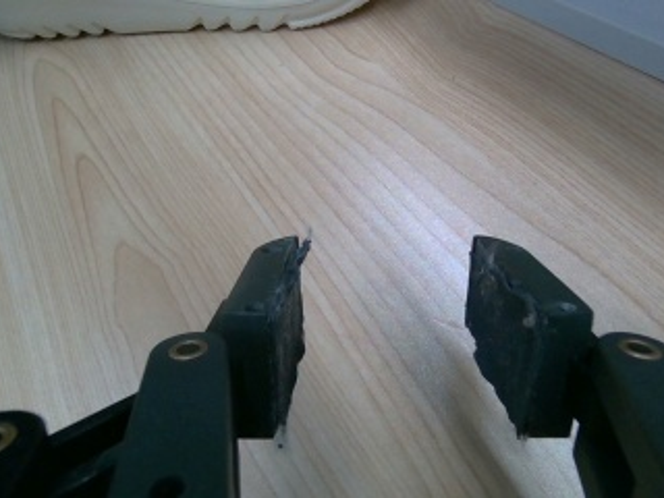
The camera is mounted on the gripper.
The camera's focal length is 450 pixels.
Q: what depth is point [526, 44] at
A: 179mm
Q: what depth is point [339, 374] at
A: 138mm
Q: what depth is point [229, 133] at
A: 194mm
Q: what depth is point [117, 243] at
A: 182mm
